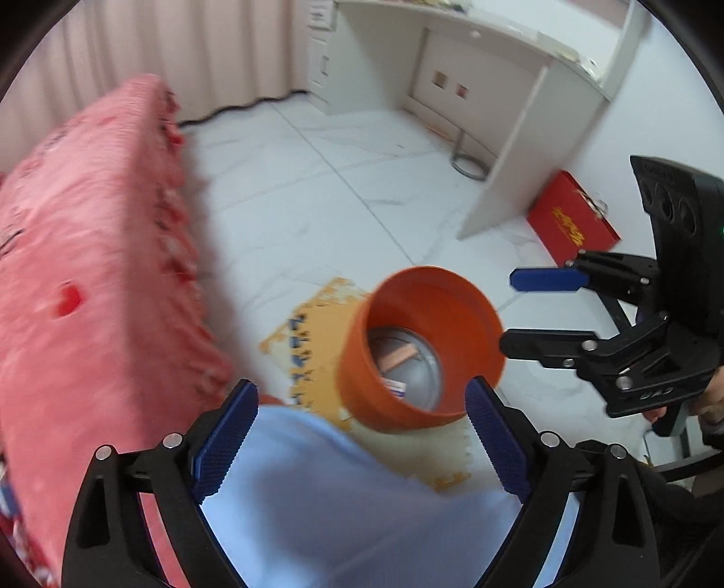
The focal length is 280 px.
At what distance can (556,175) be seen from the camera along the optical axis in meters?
0.807

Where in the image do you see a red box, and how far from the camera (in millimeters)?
(569,216), 815 millimeters

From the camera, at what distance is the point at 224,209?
34.75 inches

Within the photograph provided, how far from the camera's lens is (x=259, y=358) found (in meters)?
0.675

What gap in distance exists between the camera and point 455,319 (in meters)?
0.498

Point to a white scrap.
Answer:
[394,386]

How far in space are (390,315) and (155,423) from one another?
504 mm

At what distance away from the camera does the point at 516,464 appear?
2.54 inches

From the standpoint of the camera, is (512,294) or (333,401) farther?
(512,294)

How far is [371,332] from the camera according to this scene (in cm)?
62.8

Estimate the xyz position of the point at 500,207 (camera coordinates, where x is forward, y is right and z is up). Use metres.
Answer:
(0.868, 0.511, 0.379)

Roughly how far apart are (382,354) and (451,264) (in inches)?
17.60

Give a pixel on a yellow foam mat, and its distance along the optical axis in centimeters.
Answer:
(316,343), 67.0 centimeters

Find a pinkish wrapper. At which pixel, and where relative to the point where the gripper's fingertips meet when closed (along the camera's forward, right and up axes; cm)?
(397, 355), offset (48.5, 8.6, -6.4)

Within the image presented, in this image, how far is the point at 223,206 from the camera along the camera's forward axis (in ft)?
2.915

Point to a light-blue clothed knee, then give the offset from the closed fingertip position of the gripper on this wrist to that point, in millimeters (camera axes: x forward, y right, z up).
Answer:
(343, 501), offset (18, -10, -87)

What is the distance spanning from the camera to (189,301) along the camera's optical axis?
0.474 meters

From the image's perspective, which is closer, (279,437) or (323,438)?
(279,437)

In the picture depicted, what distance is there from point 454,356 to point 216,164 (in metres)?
1.213

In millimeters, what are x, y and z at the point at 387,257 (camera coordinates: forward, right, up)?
(862, 89, 170)

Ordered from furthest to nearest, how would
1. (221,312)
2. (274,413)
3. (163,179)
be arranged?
(221,312) → (163,179) → (274,413)

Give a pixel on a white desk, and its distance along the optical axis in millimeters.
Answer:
(545, 113), 476 millimeters

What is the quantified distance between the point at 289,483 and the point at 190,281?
1.637ft
